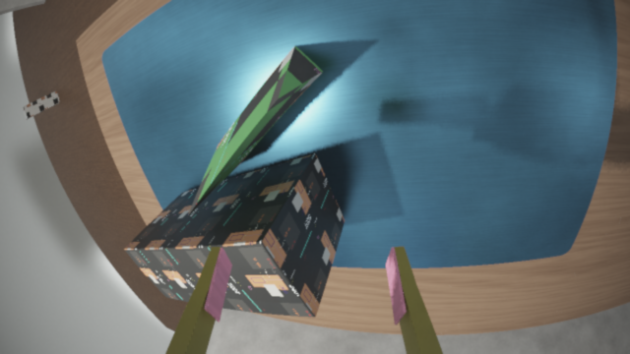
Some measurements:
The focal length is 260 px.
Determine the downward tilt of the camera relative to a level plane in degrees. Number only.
55

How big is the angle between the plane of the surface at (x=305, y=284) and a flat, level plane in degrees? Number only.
90

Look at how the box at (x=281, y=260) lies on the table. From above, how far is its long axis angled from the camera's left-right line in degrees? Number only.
23

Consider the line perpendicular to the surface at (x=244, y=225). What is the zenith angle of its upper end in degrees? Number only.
90

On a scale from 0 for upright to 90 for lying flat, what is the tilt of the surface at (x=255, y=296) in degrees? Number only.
90

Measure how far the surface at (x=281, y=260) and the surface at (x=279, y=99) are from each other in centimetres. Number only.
10

